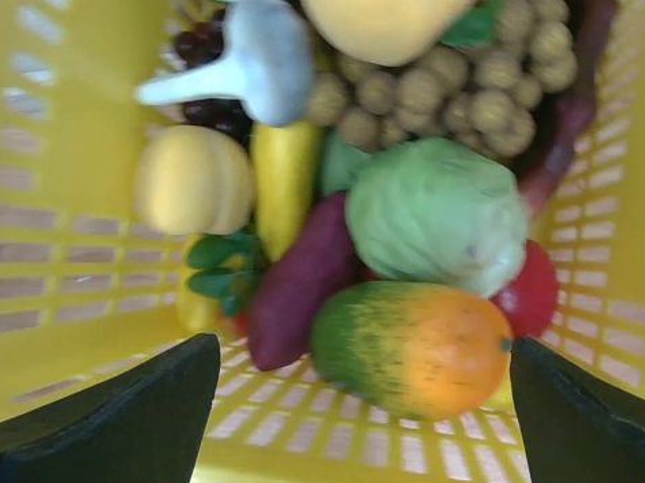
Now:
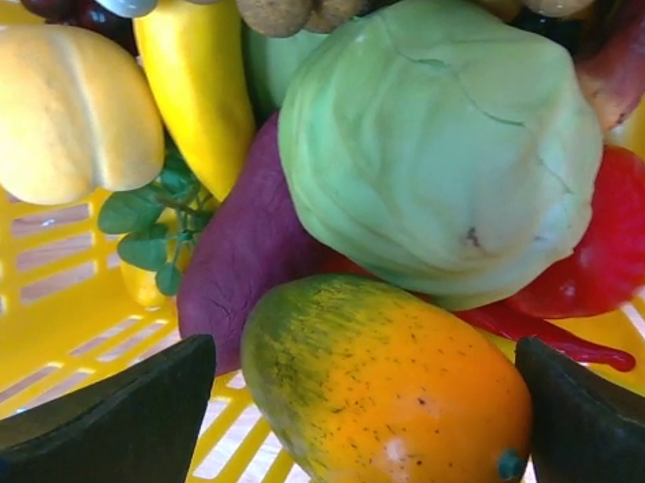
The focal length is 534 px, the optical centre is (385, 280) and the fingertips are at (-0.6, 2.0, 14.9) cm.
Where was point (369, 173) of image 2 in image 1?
[418, 215]
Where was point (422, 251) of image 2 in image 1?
[442, 261]
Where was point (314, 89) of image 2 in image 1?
[386, 172]
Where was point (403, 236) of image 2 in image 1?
[432, 251]
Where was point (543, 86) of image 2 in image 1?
[503, 182]
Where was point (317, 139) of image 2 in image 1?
[387, 197]
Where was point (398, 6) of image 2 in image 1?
[427, 139]
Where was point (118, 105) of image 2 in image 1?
[237, 179]
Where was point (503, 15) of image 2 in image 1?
[477, 151]
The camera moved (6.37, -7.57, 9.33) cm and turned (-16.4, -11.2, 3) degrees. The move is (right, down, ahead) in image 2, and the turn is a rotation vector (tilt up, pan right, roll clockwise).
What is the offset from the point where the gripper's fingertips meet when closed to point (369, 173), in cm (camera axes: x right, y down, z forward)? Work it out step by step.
Same point in image 1: (418, 215)
Lens distortion: small
Corrected for the turn = (418, 215) rotated by (16.4, 11.2, -3) degrees = (525, 39)
Parallax in x = 525 - 369 = 156 px
Pixels from centre = 525 - 385 = 140 px
Depth = (focal length · move right - pixels from centre · move ahead) / parallax = (534 · 6.37 - 140 · 9.33) / 156 = (3401.58 - 1306.2) / 156 = 2095.38 / 156 = 13.4 cm
Right of the camera = (x - centre x) · depth / focal length = (369 - 385) · 13.4 / 534 = -0.4 cm
Down from the camera = (y - centre y) · depth / focal length = (173 - 280) · 13.4 / 534 = -2.7 cm
Offset = (right, down, depth) - fingertips = (-0.4, -2.7, 13.4) - (-0.6, 2.0, 14.9) = (0.2, -4.7, -1.5) cm
Between the fingers? no
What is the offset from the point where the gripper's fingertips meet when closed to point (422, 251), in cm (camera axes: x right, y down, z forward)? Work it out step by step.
Same point in image 1: (442, 261)
Lens distortion: small
Corrected for the turn = (442, 261) rotated by (16.4, 11.2, -3) degrees = (553, 91)
Parallax in y = 91 - 251 = -160 px
Pixels from centre = 91 - 280 = -189 px
Depth = (focal length · move down - pixels from centre · move ahead) / parallax = (534 · (-7.57) - (-189) · 9.33) / (-160) = (-4042.38 - (-1763.37)) / (-160) = -2279.01 / (-160) = 14.2 cm
Right of the camera = (x - centre x) · depth / focal length = (422 - 385) · 14.2 / 534 = 1.0 cm
Down from the camera = (y - centre y) · depth / focal length = (251 - 280) · 14.2 / 534 = -0.8 cm
Offset = (right, down, depth) - fingertips = (1.0, -0.8, 14.2) - (-0.6, 2.0, 14.9) = (1.6, -2.8, -0.7) cm
Between the fingers? no
